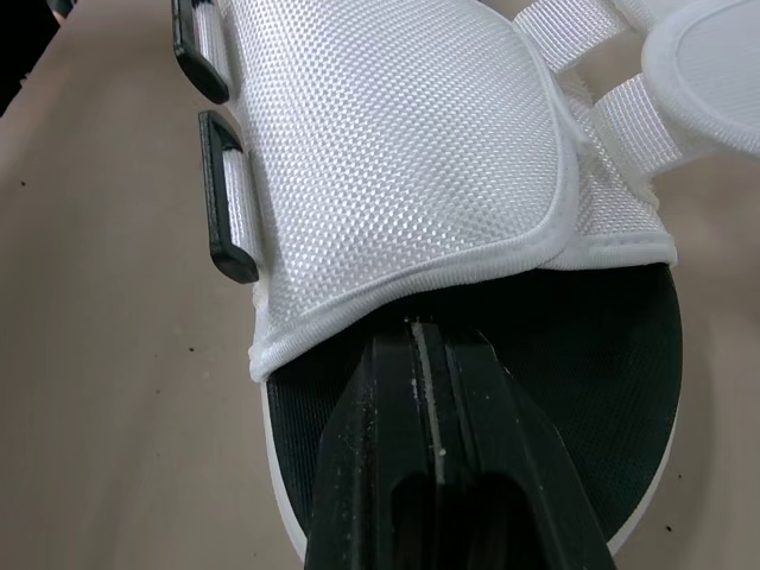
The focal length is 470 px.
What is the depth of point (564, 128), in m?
0.102
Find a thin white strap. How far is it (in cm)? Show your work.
Pixel: (645, 145)
Edges: (613, 89), (672, 168)
Apparent size = √((672 − 613)² + (168 − 89)²) = 99 px
Actual size ≈ 2.3 cm
Depth = focal length × actual size / apparent size = 470 × 2.3 / 99 = 10.9 cm
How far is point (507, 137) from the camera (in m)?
0.094
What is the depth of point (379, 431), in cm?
6.0
